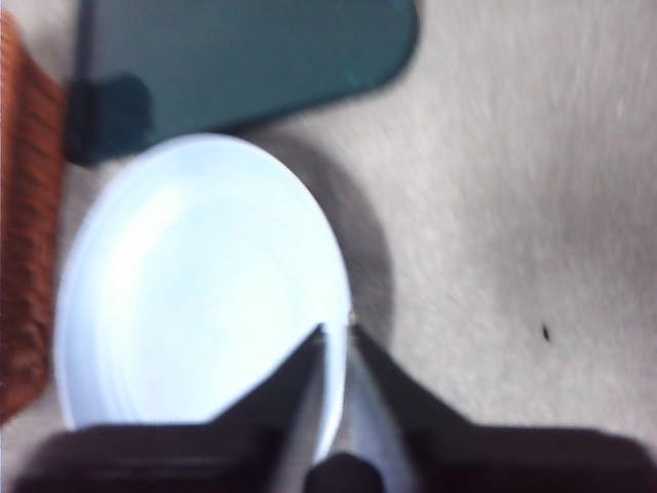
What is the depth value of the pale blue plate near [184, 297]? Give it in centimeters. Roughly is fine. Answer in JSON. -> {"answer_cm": 26}
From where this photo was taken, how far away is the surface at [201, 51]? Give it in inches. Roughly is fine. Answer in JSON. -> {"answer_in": 11}
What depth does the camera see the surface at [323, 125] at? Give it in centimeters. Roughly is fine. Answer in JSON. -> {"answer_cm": 24}
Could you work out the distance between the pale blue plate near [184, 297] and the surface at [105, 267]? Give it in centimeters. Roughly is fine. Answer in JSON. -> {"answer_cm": 5}
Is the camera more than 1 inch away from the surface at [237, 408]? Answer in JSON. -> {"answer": true}
